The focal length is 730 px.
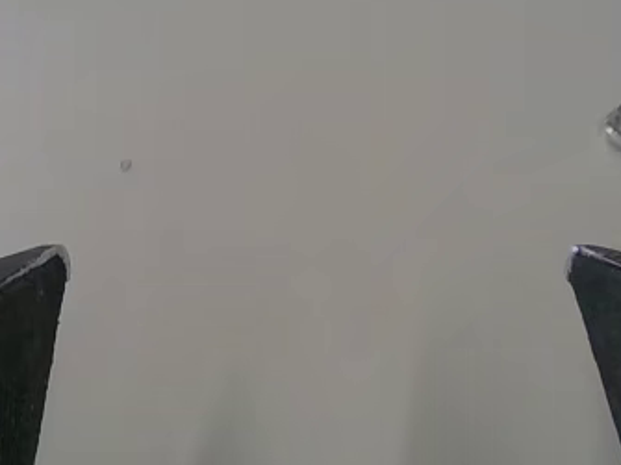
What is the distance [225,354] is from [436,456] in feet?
0.157

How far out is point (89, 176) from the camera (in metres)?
0.204

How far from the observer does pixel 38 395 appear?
0.287ft

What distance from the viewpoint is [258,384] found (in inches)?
5.93

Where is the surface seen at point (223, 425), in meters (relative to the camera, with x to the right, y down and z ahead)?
(-0.017, 0.038, 0.145)

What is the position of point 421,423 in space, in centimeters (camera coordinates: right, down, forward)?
(2.0, 3.5, 13.9)

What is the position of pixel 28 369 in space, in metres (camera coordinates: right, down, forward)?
(-0.033, 0.016, 0.083)

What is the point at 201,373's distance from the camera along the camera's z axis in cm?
15.3

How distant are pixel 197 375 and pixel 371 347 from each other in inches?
1.43

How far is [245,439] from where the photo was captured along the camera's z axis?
0.467ft

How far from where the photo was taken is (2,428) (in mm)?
74

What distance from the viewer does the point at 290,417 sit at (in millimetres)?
145

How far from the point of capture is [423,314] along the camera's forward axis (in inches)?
6.16

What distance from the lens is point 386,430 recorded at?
0.459 feet
